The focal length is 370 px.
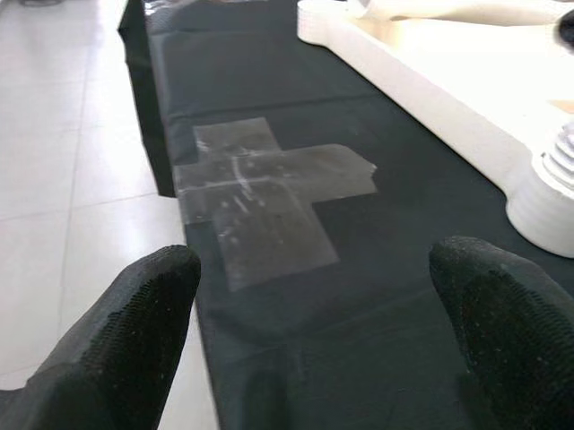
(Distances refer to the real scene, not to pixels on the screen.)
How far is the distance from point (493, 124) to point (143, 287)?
0.766 feet

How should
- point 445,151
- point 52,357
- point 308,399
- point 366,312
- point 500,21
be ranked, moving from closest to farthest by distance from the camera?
point 52,357, point 308,399, point 366,312, point 445,151, point 500,21

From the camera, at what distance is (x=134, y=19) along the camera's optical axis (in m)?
0.704

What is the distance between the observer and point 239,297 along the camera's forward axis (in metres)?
0.187

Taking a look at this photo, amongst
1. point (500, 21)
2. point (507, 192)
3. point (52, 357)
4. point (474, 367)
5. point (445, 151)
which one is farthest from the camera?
point (500, 21)

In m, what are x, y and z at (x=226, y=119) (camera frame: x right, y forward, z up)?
(-0.054, 0.312, 0.080)

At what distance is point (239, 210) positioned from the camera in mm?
233

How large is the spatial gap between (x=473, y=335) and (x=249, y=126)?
257 millimetres

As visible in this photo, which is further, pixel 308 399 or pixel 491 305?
pixel 308 399

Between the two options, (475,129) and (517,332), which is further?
(475,129)

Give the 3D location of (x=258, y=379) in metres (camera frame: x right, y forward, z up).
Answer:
(-0.014, 0.159, -0.072)

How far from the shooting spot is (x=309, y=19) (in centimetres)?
42.1

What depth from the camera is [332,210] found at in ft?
0.772

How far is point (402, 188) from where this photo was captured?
252 mm

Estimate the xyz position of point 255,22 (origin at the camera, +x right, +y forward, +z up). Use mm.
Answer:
(-46, 478, 251)

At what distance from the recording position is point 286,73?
0.380 meters

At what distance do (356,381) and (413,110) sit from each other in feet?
0.734

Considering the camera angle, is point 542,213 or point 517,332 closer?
point 517,332

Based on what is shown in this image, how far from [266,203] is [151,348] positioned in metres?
0.171

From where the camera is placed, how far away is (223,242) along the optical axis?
214 mm

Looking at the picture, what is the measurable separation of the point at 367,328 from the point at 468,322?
0.329 feet

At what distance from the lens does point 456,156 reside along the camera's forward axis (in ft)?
0.921

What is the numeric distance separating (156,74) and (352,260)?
298 millimetres
